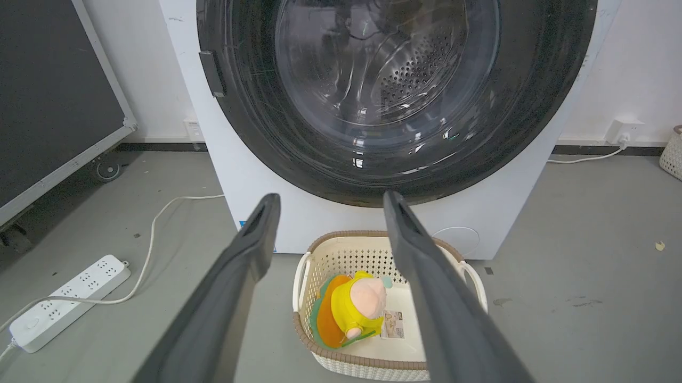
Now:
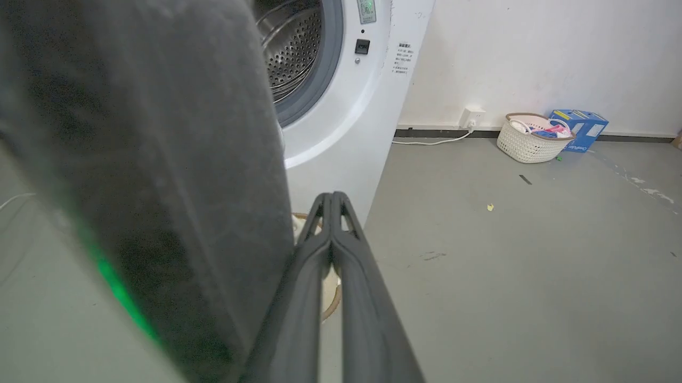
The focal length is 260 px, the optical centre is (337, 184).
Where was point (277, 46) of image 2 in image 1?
[400, 61]
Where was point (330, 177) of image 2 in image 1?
[464, 199]
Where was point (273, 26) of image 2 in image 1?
[396, 45]
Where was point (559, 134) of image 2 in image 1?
out of view
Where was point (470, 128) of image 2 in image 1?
[622, 144]
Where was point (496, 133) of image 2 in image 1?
[658, 150]
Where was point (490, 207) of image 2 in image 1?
[660, 246]
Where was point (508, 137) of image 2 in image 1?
[677, 155]
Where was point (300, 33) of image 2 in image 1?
[423, 46]
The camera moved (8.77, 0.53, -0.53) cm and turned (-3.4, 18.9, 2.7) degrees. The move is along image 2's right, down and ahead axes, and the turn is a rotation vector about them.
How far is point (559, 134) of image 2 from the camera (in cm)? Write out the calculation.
Match in image 1: out of view, so can't triangulate
Depth by eye ≈ 111.8 cm
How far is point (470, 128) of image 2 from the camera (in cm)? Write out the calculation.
Match in image 1: (622, 144)
Lens distortion: too large to triangulate
Depth by eye ≈ 121.1 cm
